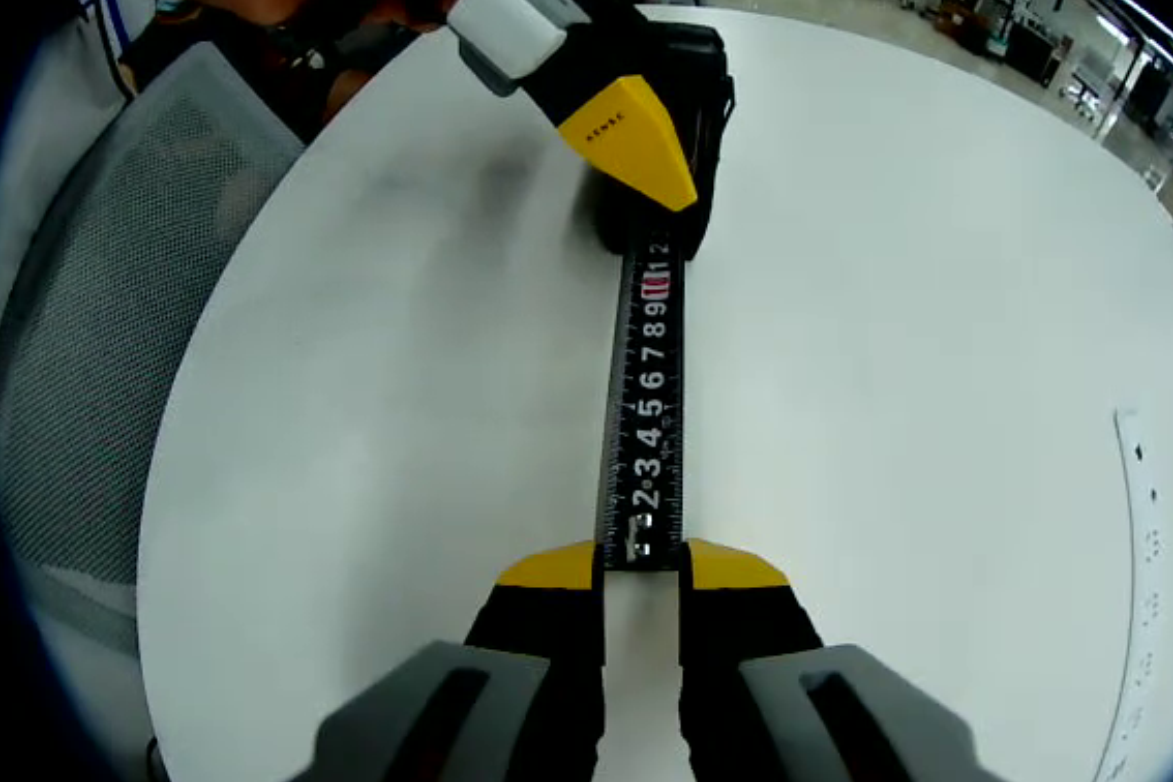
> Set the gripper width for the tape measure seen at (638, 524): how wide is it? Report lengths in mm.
I'd estimate 22 mm.
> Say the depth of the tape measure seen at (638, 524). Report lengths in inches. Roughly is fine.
Roughly 4 in.
